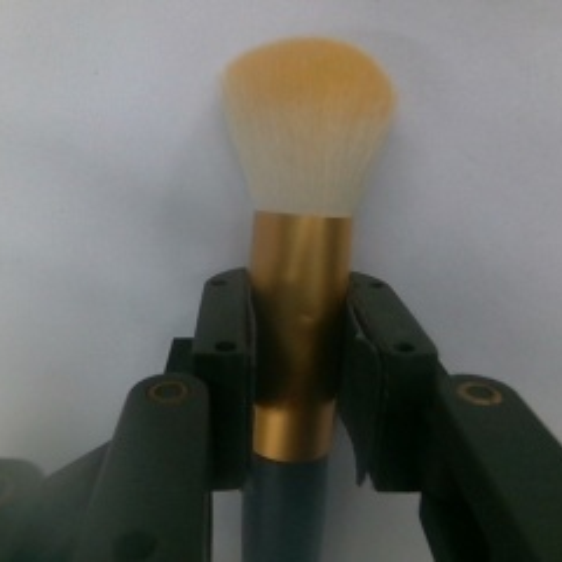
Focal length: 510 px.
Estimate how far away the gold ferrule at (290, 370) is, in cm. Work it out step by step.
Real size ≈ 4.1 cm
Edges: (284, 460), (303, 215)
Size in the image = √((303 - 284)² + (460 - 215)²) = 246 px
Distance = focal length × real size / size in the image = 510 × 4.1 / 246 = 8.5 cm
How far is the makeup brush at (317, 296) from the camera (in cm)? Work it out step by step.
Real size ≈ 7.1 cm
Edges: (306, 38), (325, 456)
Size in the image = √((325 - 306)² + (456 - 38)²) = 418 px
Distance = focal length × real size / size in the image = 510 × 7.1 / 418 = 8.7 cm
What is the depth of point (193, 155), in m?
0.107
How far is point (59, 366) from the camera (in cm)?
11.5
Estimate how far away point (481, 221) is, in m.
0.106
